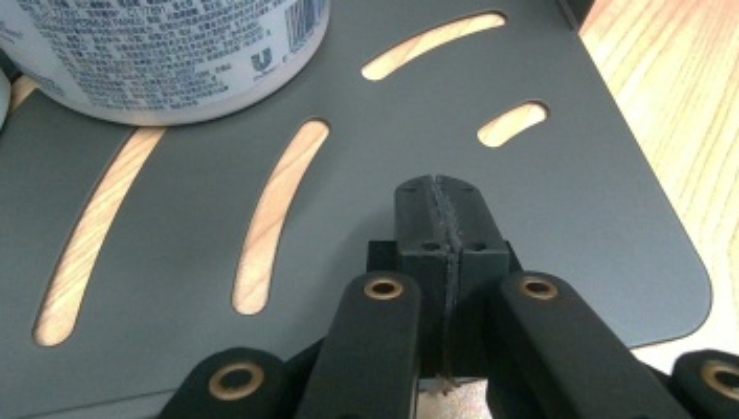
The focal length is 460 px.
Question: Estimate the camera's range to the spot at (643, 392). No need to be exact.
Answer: About 5 centimeters

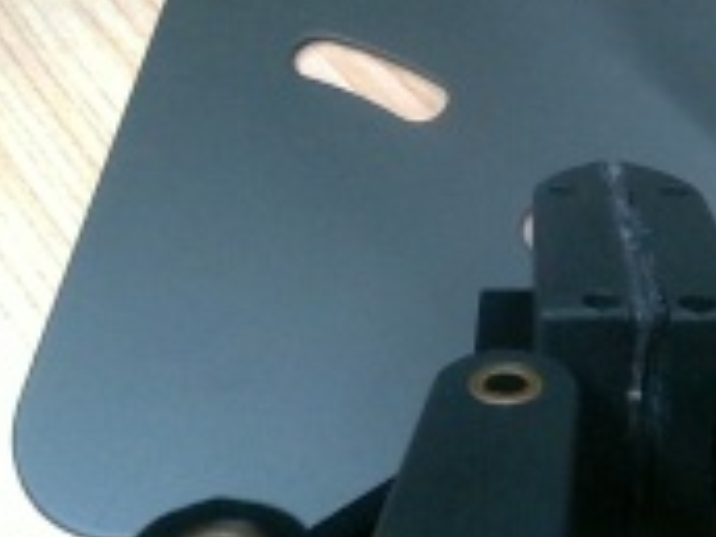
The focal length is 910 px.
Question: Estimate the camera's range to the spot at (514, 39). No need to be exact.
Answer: About 13 centimeters

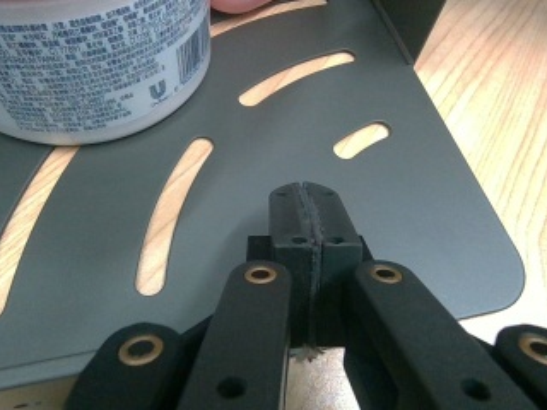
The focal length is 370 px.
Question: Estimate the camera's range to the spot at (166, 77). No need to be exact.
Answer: About 11 centimeters

